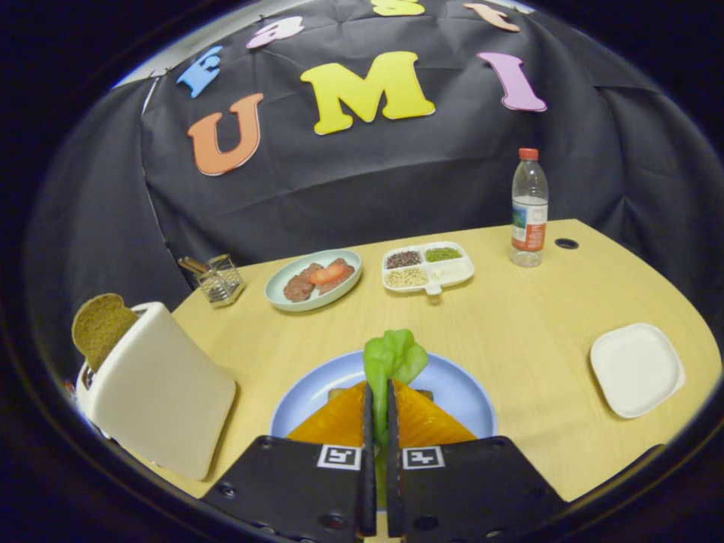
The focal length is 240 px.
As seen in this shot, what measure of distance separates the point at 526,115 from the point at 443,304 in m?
0.74

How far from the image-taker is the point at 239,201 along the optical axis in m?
0.72

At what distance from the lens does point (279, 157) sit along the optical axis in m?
0.65

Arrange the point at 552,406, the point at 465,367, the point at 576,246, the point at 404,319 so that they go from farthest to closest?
the point at 576,246
the point at 404,319
the point at 465,367
the point at 552,406

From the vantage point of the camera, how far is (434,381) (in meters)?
0.20

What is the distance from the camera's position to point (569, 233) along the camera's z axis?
43.3 cm

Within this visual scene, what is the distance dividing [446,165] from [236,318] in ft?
2.31

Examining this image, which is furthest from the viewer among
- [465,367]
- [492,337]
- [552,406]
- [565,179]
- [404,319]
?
[565,179]

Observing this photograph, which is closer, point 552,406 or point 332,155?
point 552,406

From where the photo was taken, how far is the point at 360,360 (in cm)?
24.5

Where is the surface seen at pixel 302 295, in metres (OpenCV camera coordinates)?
(-0.115, 0.051, 0.452)

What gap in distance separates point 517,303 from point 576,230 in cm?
40.6

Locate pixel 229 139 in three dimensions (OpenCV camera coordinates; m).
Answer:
(-0.468, -0.507, 0.607)

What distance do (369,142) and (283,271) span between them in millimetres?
472

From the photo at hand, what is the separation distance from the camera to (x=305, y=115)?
1.872 feet

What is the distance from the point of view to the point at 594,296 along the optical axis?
236 mm

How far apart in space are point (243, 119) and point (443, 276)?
0.83m

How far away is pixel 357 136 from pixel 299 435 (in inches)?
29.25

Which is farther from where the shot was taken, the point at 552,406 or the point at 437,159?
the point at 437,159

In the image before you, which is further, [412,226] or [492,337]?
[412,226]

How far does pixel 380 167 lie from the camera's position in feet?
2.10

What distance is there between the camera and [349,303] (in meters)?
0.41

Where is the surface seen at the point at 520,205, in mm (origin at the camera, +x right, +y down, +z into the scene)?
(255, -127, 321)
